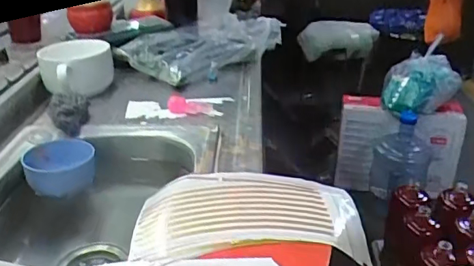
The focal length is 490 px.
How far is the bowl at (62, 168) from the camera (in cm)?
80.0
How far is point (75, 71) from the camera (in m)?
0.931
